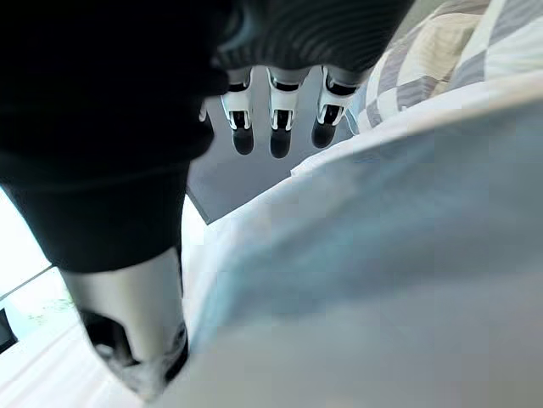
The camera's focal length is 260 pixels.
Looking at the spot at pixel (355, 251) and the spot at pixel (99, 281), what sits nearer the lens is the spot at pixel (99, 281).
Looking at the spot at pixel (342, 285) and the spot at pixel (506, 317), what sits nearer the lens is the spot at pixel (506, 317).
Measured from the camera, the spot at pixel (426, 325) is 2.9 in away.
The camera sees the spot at pixel (93, 256) at a depth of 2.2 in.
